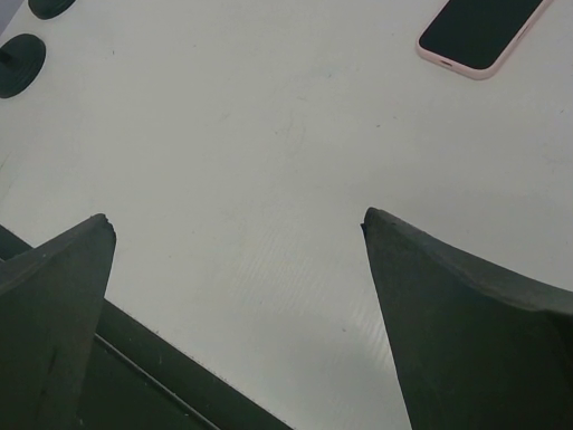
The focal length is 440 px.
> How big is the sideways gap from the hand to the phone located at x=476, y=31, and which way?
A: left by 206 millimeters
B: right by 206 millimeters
B
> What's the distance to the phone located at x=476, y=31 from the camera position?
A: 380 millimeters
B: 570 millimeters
A
